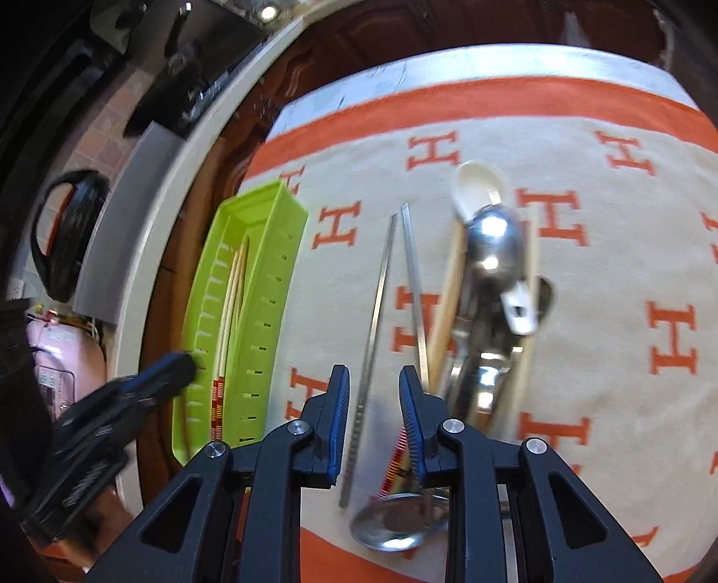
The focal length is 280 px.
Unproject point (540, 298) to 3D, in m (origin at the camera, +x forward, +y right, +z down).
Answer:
(0.139, 0.098, -0.004)

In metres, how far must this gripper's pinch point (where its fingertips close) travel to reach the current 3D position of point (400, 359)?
0.055

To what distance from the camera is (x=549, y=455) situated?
62mm

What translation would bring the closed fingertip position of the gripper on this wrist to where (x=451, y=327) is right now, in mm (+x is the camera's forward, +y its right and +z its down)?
(42, 49, -23)

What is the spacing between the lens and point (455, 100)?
215 millimetres

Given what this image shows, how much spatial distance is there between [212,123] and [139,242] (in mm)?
248

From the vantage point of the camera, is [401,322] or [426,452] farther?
[401,322]

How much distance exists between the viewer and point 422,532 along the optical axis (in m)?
0.128

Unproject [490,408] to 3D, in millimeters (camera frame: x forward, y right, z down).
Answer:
(139, 67, 58)

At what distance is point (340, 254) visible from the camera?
0.228 meters

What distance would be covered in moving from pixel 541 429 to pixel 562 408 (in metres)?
0.017

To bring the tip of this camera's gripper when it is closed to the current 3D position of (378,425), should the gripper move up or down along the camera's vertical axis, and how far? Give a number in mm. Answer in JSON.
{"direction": "down", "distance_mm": 45}

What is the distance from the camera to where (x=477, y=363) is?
5.82 inches

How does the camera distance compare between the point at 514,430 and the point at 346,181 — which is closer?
the point at 514,430

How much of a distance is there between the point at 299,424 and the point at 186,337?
9.89 inches

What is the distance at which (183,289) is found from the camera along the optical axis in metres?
0.389

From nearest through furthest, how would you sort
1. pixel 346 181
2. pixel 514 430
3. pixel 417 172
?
1. pixel 514 430
2. pixel 417 172
3. pixel 346 181

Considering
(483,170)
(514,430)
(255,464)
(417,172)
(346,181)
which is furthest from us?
(346,181)

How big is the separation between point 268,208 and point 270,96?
1.491ft

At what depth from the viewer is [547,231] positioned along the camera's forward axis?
5.98 inches

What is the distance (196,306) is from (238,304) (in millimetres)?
55

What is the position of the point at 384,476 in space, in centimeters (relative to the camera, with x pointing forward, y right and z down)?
(16.4, 0.9, 11.7)

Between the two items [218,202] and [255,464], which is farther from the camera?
[218,202]

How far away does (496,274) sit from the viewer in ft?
0.473

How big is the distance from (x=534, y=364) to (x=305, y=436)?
0.436ft

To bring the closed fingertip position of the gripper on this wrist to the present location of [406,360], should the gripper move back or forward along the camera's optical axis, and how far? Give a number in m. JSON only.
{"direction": "forward", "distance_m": 0.050}

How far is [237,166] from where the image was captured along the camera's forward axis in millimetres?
451
